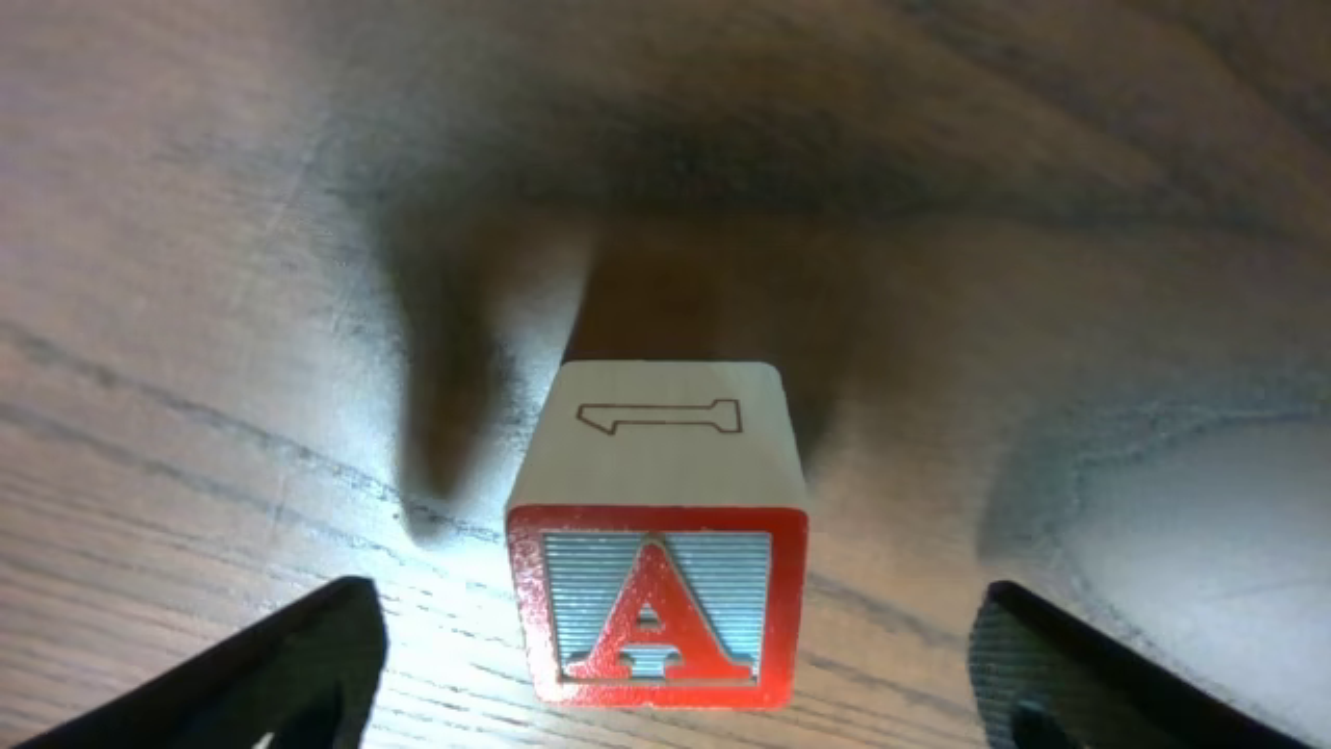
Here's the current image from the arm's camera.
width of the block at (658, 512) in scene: 2.9 centimeters
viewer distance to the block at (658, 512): 6.4 centimeters
